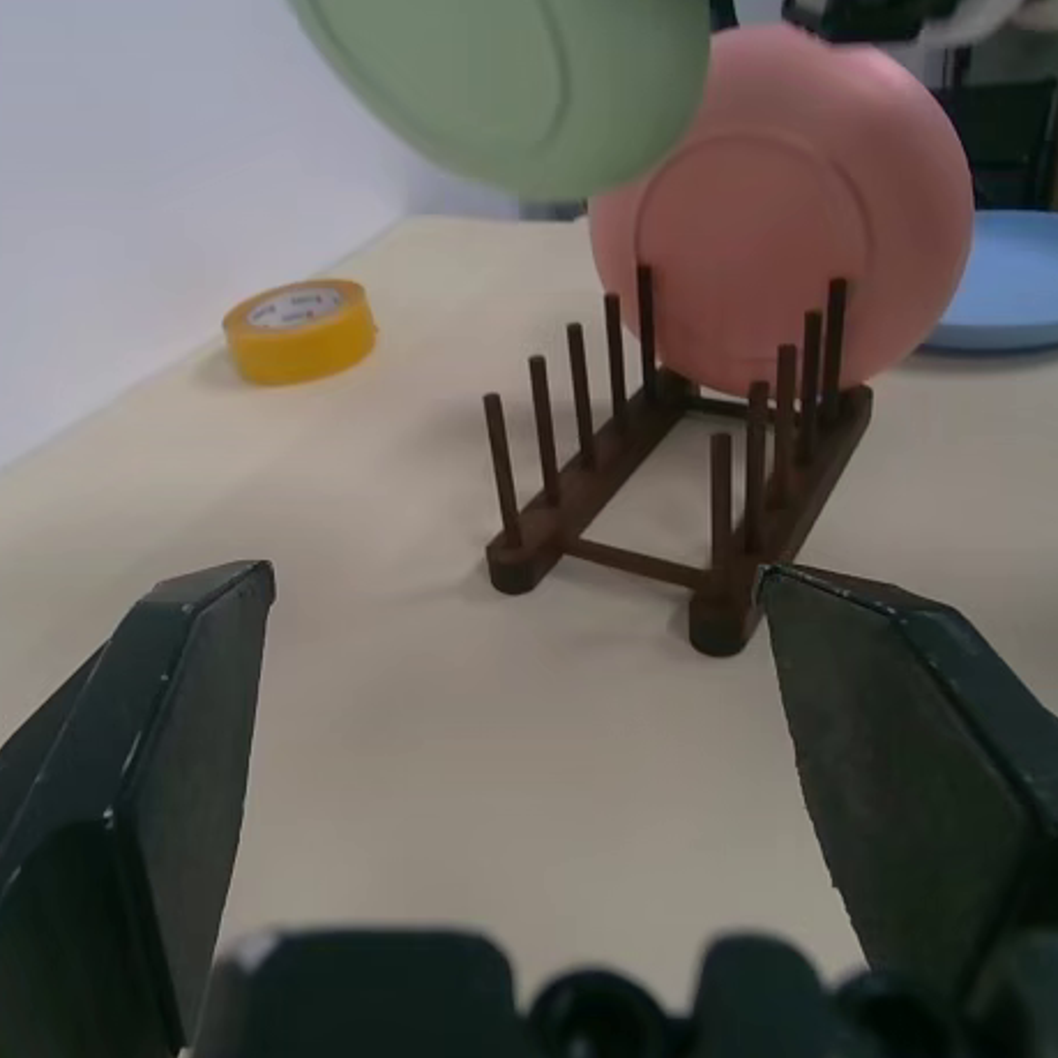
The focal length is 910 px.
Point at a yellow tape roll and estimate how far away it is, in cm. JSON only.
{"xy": [298, 333], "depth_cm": 60.6}
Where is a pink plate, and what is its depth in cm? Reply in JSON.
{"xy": [817, 213], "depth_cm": 38.9}
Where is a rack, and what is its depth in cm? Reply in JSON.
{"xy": [676, 475], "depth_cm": 45.5}
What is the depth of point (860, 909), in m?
0.08
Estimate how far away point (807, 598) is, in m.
0.10
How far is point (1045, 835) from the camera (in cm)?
6.1
